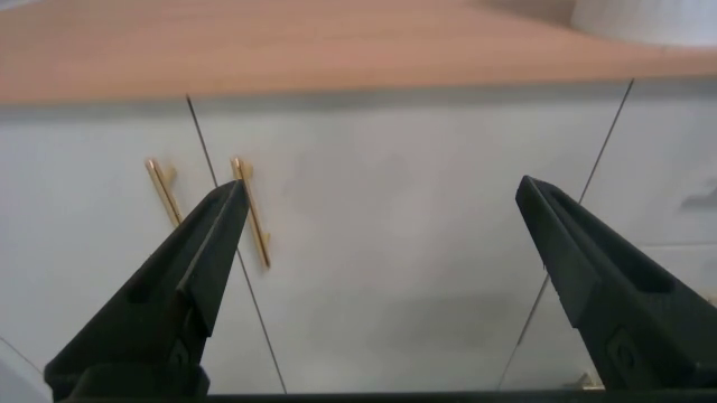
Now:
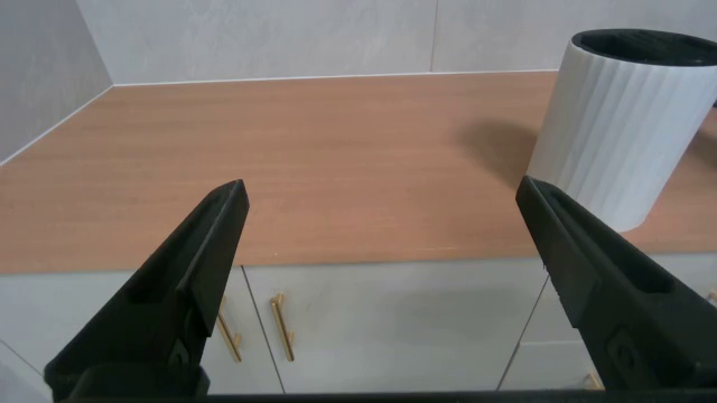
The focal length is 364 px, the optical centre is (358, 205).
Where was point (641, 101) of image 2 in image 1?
out of view
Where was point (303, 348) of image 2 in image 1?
[282, 244]
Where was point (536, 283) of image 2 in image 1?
[591, 116]
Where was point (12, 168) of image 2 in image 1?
out of view
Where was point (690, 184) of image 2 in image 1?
out of view
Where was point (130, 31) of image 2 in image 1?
out of view
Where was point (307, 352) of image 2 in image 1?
[288, 250]
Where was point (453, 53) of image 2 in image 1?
out of view
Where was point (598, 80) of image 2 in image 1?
out of view
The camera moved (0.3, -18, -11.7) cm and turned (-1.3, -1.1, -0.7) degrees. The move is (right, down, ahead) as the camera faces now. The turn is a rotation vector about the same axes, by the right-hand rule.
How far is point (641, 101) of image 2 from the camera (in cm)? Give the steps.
In image 1: out of view, so can't triangulate
Depth by eye ≈ 31.2 cm
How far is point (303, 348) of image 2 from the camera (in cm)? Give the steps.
In image 1: (282, 244)
Lens distortion: small
Corrected for the turn = (282, 244) rotated by (1.3, 1.1, 0.7) degrees = (289, 235)
Shift in y = 235 - 348 = -113 px
Pixels from centre = 235 - 205 = 30 px
Depth = (focal length · move down - pixels from centre · move ahead) / shift = (364 · (-18) - 30 · (-11.7)) / (-113) = (-6552 - (-351)) / (-113) = -6201 / (-113) = 54.9 cm
